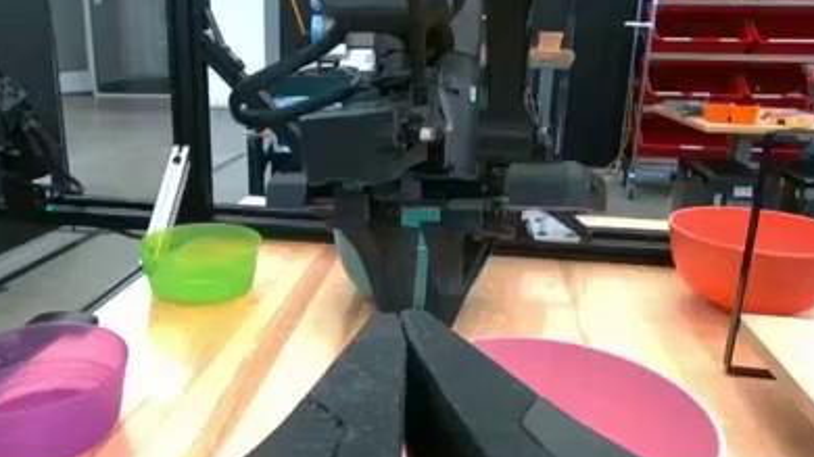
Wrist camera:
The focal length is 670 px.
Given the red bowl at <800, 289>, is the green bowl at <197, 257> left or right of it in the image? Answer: Left
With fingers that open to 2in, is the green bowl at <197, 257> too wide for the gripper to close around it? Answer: Yep
